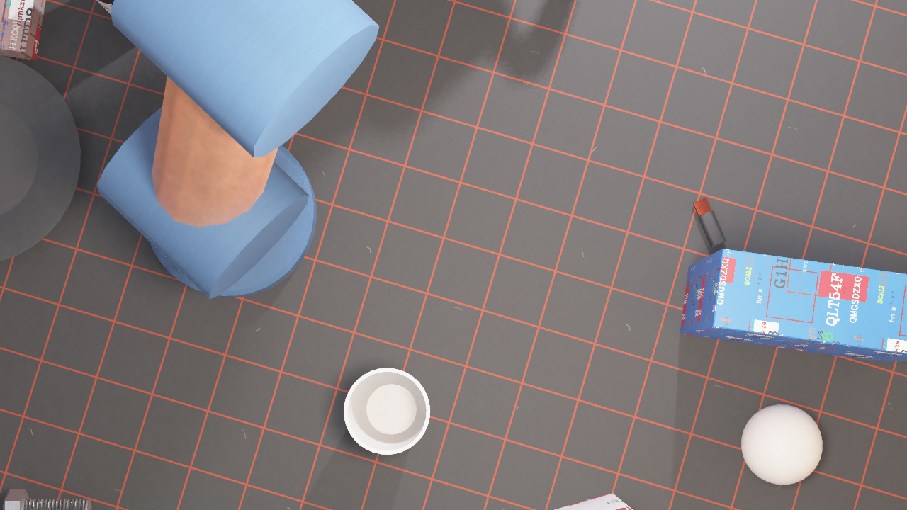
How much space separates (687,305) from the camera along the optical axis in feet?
4.655

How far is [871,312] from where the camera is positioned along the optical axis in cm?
124.9

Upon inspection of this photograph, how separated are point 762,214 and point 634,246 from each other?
11.4cm

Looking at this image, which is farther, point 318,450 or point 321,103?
point 318,450

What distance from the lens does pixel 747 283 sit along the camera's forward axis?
125.1 cm

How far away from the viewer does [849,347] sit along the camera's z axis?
1268 mm

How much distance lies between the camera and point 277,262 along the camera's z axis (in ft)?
4.662

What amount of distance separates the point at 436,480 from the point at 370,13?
408mm

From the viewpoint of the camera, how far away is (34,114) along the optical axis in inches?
57.41

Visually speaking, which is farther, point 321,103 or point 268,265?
point 268,265

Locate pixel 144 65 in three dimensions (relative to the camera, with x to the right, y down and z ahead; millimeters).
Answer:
(-269, -165, 1470)

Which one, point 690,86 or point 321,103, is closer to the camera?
point 321,103

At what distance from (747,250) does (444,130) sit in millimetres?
281

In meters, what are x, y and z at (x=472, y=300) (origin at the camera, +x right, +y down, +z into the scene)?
(0.017, 0.039, 1.452)

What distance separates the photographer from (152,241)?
4.197 ft

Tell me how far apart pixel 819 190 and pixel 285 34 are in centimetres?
64.4

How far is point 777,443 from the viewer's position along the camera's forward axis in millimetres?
1376
